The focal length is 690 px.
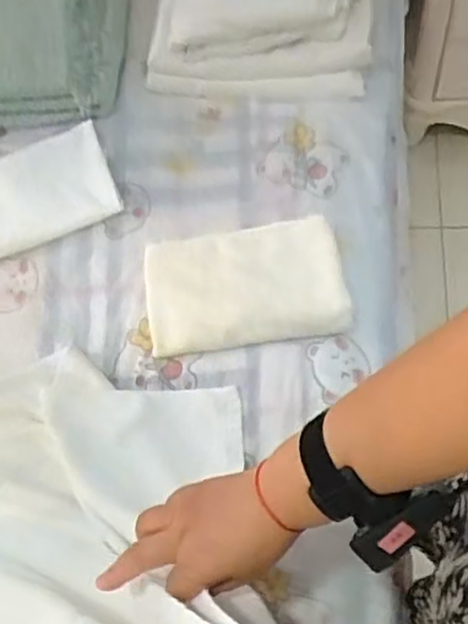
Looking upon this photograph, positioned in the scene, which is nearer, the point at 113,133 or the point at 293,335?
the point at 293,335

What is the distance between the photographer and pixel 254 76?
0.995 meters

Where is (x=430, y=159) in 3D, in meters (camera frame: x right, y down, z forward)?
(0.418, -0.318, 1.509)

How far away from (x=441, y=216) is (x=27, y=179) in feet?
3.258

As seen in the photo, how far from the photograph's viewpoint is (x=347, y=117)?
0.997 meters

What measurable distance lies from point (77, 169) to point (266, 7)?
1.102ft

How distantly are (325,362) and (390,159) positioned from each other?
0.328 metres

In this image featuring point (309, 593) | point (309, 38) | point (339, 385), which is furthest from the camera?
point (309, 38)

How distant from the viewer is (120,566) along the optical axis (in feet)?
1.609

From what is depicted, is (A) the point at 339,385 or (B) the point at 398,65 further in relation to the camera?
(B) the point at 398,65

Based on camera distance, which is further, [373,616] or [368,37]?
[368,37]

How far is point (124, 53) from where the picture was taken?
1026mm

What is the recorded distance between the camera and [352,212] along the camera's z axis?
99.7 cm

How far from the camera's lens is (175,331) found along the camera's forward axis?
85.0cm

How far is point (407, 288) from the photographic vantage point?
1.046 m

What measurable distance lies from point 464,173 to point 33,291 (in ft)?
3.279

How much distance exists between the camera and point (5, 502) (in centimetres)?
79.3

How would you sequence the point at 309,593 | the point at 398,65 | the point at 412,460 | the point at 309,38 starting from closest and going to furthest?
the point at 412,460 → the point at 309,593 → the point at 309,38 → the point at 398,65

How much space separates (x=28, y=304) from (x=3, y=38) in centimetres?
38.3

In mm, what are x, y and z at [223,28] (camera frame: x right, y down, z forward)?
(-13, -366, 960)

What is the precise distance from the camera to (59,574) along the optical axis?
70.9cm

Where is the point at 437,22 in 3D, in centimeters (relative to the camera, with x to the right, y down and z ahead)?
(34.2, -47.8, 121.8)

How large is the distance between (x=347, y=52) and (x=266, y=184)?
0.197 meters
